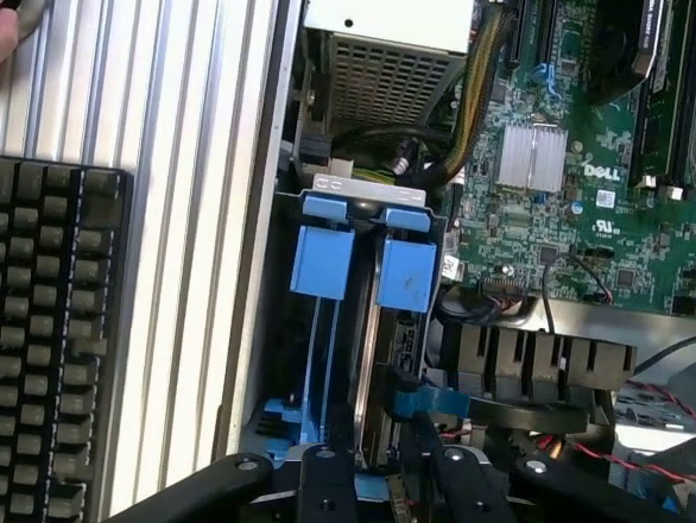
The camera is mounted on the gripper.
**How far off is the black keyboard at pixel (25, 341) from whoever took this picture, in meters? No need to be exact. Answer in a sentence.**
In this image, the depth of the black keyboard at pixel (25, 341) is roughly 0.30 m.

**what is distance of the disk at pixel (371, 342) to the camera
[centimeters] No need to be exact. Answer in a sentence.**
The camera is separated from the disk at pixel (371, 342) by 19 cm.

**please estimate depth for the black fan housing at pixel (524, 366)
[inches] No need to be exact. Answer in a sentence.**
The black fan housing at pixel (524, 366) appears at a camera distance of 10 in.

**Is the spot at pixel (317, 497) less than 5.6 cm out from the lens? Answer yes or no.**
no

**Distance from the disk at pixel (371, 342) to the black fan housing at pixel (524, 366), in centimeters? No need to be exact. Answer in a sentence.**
The Euclidean distance from the black fan housing at pixel (524, 366) to the disk at pixel (371, 342) measures 11 cm.

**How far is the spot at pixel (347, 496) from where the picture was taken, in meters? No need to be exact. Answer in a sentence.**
Along the camera's viewing axis, the spot at pixel (347, 496) is 0.09 m out.

